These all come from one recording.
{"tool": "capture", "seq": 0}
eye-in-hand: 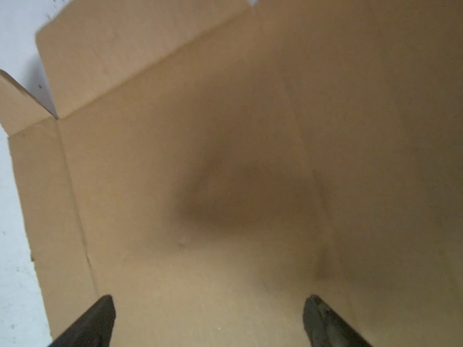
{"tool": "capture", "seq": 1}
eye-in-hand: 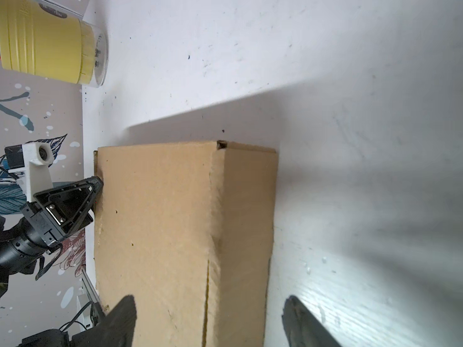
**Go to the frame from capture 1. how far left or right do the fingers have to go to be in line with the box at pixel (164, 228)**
It's 3.1 centimetres to the left.

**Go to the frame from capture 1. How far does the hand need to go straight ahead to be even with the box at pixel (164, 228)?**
Close to 6.2 centimetres.

